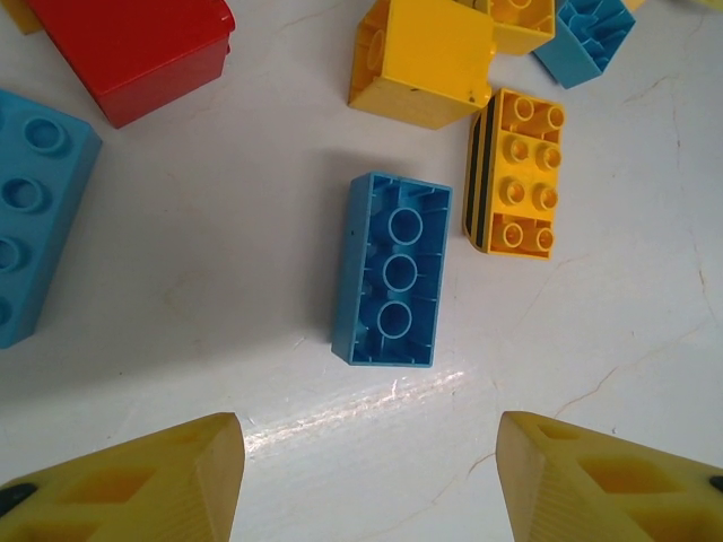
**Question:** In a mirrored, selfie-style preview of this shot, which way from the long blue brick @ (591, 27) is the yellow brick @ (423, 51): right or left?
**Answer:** right

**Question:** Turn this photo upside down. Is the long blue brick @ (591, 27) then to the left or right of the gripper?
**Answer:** left

